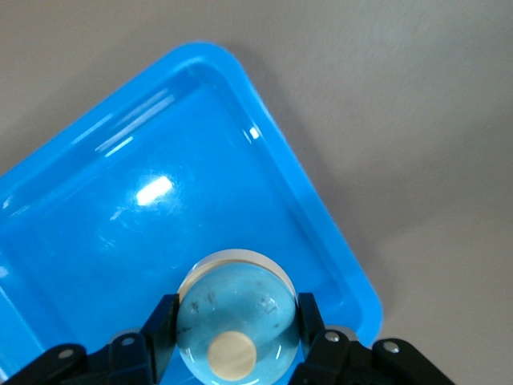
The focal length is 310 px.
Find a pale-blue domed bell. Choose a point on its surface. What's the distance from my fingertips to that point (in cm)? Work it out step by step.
Where the fingertips would meet: pixel (237, 306), depth: about 16.4 cm
Pale-blue domed bell: pixel (236, 323), depth: about 12.7 cm
Ahead = object depth - fingertip depth = 12.7 - 16.4 = -3.7 cm
Right of the fingertips: about 0.2 cm
Down from the fingertips: about -0.7 cm
Total distance = sqrt(ahead^2 + right^2 + down^2) = sqrt((-3.7)^2 + 0.2^2 + (-0.7)^2) = 3.8 cm
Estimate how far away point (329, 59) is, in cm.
23.6
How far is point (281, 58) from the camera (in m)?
0.24
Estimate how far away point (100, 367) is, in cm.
10.5
